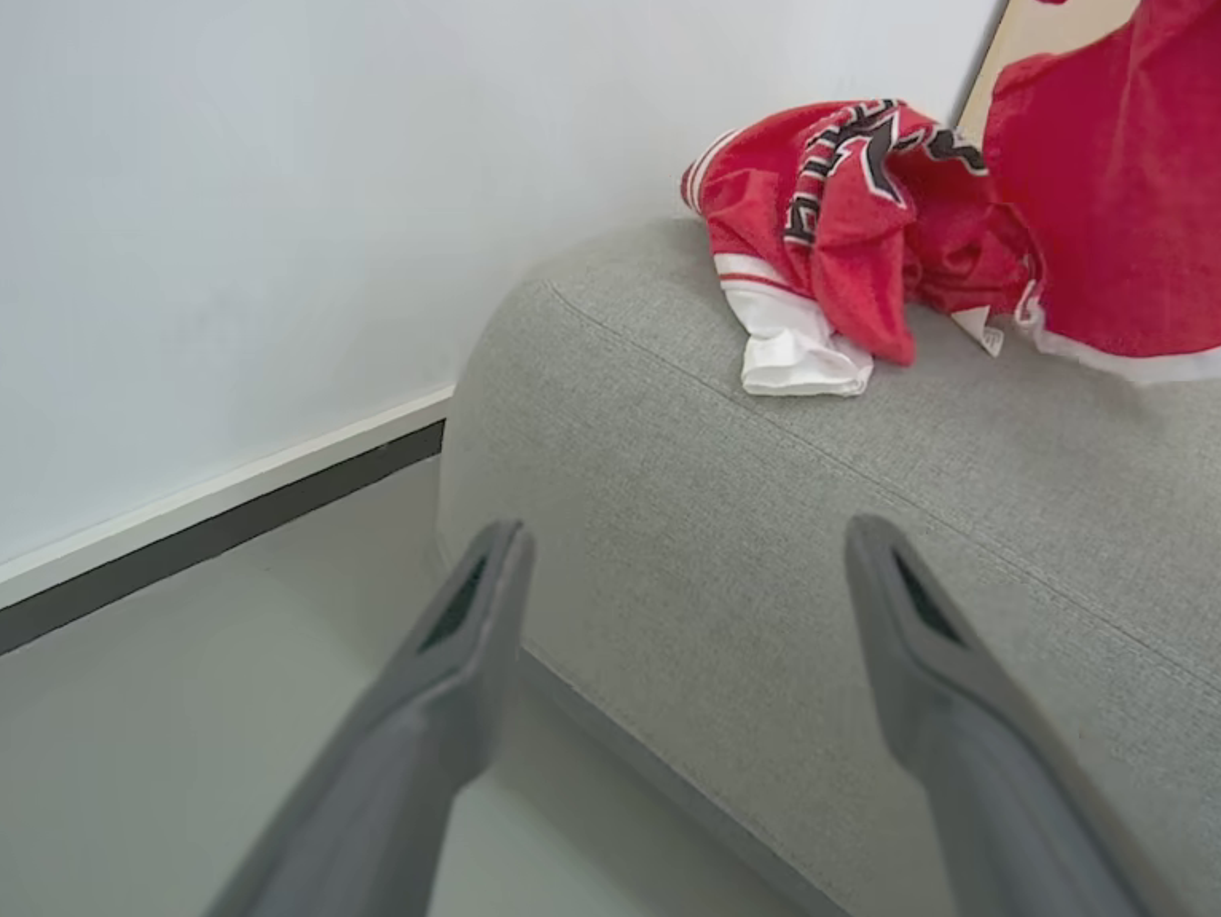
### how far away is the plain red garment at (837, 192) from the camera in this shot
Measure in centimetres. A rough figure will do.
Close to 35 centimetres.

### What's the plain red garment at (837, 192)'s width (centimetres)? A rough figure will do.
Around 12 centimetres, I'd say.

